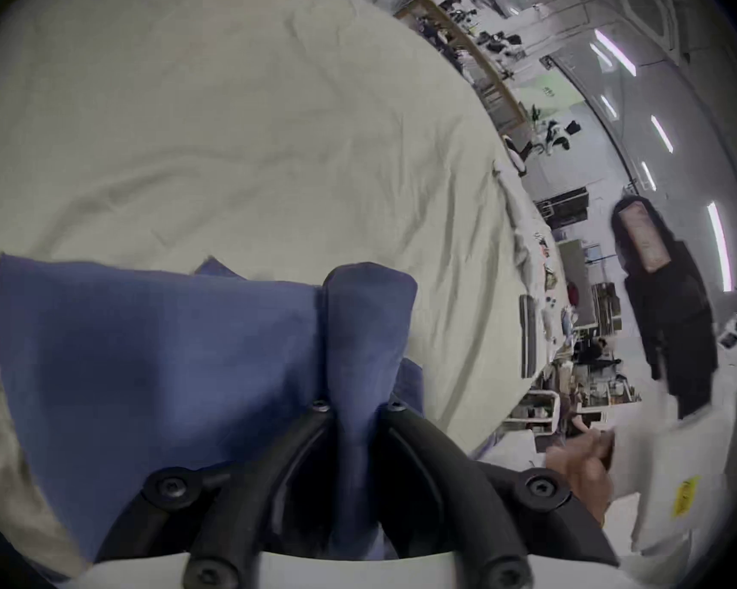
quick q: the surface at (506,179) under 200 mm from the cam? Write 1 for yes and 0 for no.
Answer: 0
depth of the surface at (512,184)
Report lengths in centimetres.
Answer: 43.0 cm
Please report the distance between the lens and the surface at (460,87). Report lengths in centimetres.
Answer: 43.3 cm
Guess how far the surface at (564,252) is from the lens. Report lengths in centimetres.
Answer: 259.1 cm
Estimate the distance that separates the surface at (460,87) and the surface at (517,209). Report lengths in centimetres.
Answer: 34.9 cm
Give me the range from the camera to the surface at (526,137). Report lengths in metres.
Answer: 2.891 m
